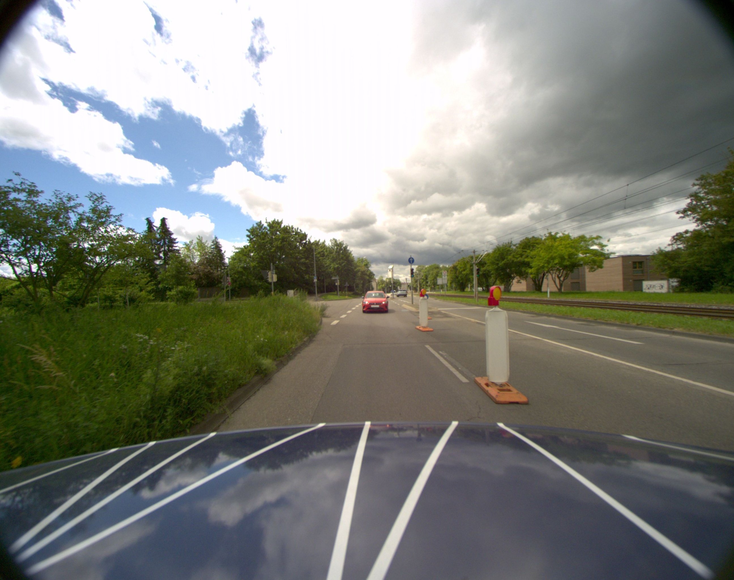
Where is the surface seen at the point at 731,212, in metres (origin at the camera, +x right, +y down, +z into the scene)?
(30.20, -6.68, 21.43)

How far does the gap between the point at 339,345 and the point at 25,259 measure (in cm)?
665

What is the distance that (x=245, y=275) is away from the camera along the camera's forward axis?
36587 millimetres

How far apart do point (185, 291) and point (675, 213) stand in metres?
51.3

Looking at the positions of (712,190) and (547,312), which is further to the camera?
(712,190)

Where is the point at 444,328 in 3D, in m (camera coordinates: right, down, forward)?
(2.99, 1.41, 10.16)

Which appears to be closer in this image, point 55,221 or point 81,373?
point 81,373

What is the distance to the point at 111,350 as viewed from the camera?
3479mm

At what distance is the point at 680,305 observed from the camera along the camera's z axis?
16.1m

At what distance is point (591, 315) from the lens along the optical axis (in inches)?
430

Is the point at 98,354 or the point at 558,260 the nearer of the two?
the point at 98,354

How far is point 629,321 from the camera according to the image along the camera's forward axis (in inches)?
359

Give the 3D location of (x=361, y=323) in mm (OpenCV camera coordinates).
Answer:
(-353, 1505, 12764)

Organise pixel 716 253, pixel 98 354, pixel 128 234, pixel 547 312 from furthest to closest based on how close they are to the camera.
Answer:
pixel 716 253, pixel 547 312, pixel 128 234, pixel 98 354

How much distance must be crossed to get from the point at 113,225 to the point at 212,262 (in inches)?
1397

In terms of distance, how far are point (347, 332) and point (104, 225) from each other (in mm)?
7454

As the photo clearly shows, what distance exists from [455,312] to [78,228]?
54.6 ft

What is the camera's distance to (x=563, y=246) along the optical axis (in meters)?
28.2

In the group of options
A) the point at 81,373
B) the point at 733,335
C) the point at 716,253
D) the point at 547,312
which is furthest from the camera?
the point at 716,253

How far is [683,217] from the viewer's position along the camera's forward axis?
89.4 ft

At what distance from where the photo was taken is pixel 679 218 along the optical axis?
1082 inches

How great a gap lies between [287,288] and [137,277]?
22.2 m

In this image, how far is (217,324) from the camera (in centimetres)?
620
